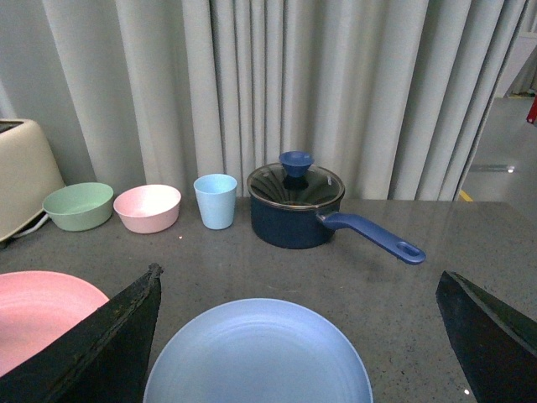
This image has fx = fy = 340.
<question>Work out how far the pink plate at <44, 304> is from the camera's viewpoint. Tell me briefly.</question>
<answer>Depth: 40.8 centimeters.</answer>
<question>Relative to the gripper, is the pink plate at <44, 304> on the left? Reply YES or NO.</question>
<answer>YES.</answer>
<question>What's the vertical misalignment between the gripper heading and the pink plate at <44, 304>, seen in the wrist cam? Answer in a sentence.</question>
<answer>Nudge it 24.0 centimeters down.</answer>
